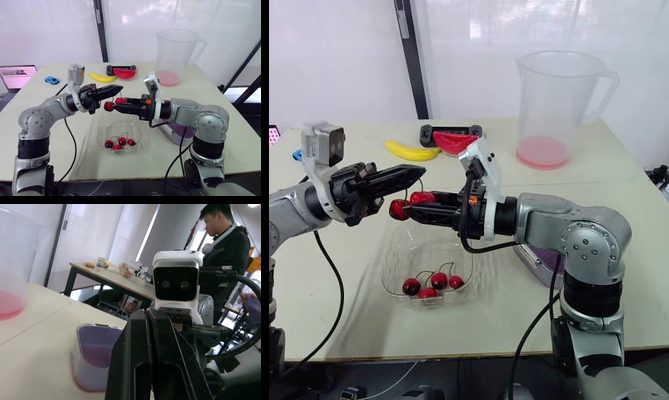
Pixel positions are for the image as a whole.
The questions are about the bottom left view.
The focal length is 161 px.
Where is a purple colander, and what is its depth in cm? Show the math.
Pixel: (95, 357)
Edge pixels: (86, 390), (100, 324)
Apparent size = sqrt((100 - 86)^2 + (390 - 324)^2) = 67 px
Physical size ≈ 16.1 cm
Depth = focal length * physical size / apparent size = 161 * 16.1 / 67 = 38.7 cm
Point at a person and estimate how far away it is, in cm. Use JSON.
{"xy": [226, 241], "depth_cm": 97.1}
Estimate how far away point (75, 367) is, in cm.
31.8
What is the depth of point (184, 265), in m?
0.15
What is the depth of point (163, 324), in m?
0.07
